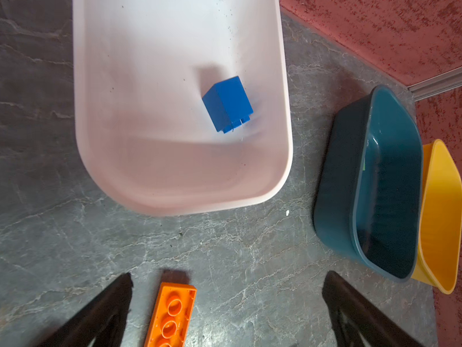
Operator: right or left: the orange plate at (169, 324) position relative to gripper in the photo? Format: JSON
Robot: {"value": "left"}
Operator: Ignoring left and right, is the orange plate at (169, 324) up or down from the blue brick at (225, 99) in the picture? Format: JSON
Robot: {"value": "down"}
